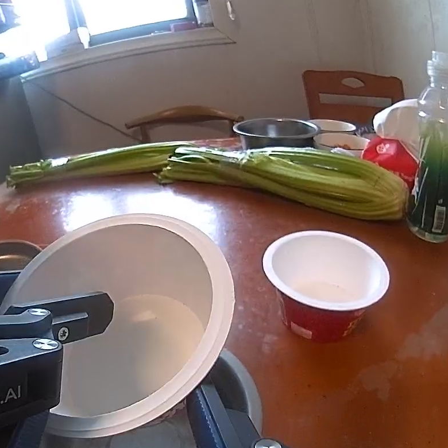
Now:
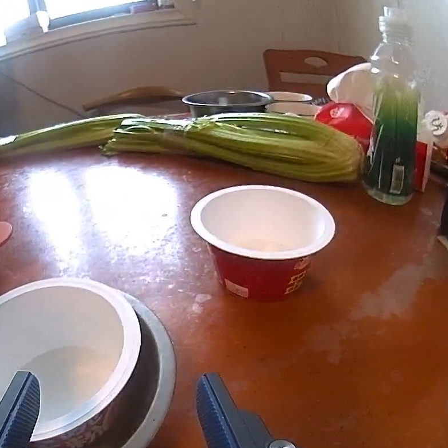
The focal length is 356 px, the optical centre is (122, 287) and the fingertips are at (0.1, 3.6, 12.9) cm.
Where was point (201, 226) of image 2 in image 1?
[273, 273]
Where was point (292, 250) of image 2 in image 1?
[353, 301]
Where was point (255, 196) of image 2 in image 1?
[317, 243]
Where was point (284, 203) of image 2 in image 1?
[343, 251]
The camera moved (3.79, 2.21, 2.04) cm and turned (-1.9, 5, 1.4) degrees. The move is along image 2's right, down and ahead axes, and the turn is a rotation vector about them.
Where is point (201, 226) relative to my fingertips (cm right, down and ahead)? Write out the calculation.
Same point in image 1: (273, 273)
Lens distortion: too large to triangulate
Depth by eye ≈ 24.3 cm
Right of the camera ≈ 5.6 cm
Down from the camera ≈ -4.3 cm
From the fingertips = (right, down, depth) - fingertips = (5.6, -4.3, 24.3) - (0.1, 3.6, 12.9) = (5.5, -7.9, 11.4) cm
If I closed now, would that point be between the fingertips? no
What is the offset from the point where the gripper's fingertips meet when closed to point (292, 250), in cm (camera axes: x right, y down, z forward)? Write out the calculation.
Same point in image 1: (353, 301)
Lens distortion: too large to triangulate
Depth by eye ≈ 20.4 cm
Right of the camera ≈ 10.7 cm
Down from the camera ≈ -2.3 cm
From the fingertips = (right, down, depth) - fingertips = (10.7, -2.3, 20.4) - (0.1, 3.6, 12.9) = (10.6, -5.9, 7.5) cm
If I closed now, would that point be between the fingertips? no
